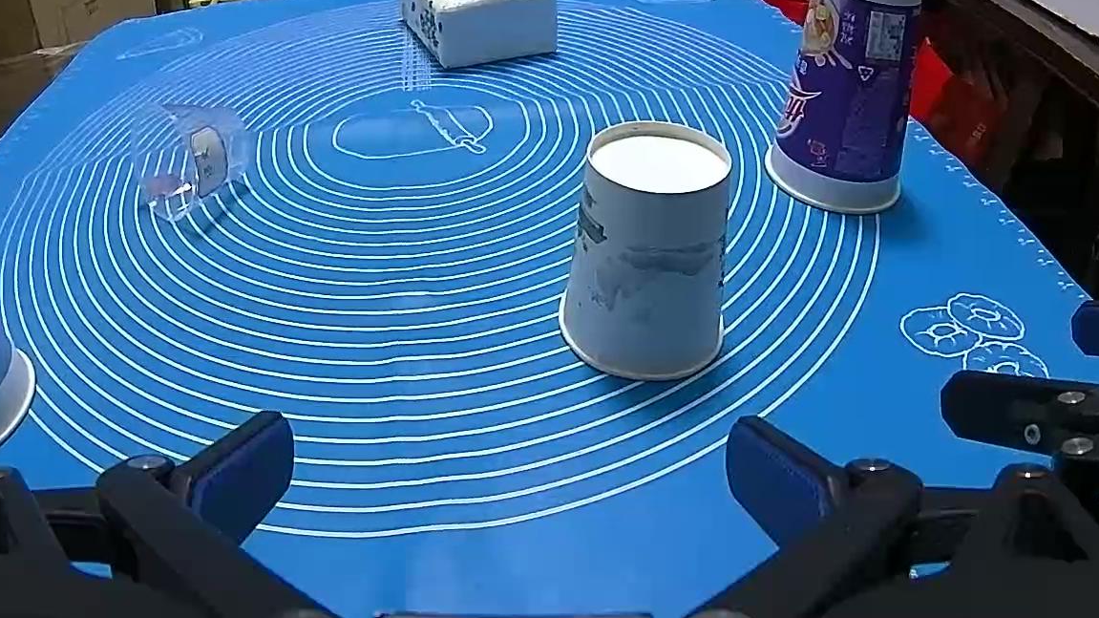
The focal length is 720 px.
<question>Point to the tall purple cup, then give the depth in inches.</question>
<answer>column 848, row 96, 12.6 in</answer>
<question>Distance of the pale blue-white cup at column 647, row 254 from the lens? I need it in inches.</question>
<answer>9.3 in</answer>
